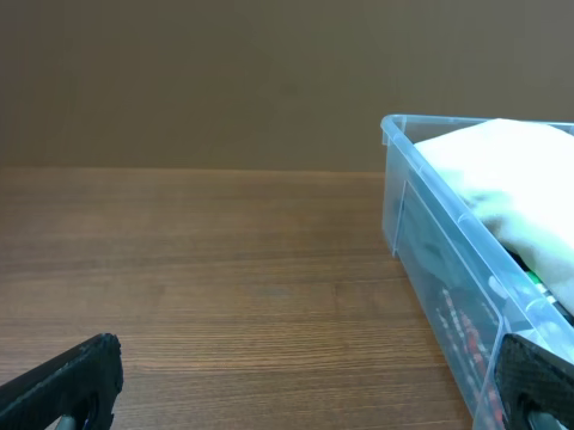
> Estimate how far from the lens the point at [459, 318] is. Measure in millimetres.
262 millimetres
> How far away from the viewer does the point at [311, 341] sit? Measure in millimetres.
322 millimetres
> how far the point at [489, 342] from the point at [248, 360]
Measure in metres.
0.17 metres
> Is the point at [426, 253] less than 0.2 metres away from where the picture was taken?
no
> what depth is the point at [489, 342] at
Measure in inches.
9 inches
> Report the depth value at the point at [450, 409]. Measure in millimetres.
270 millimetres
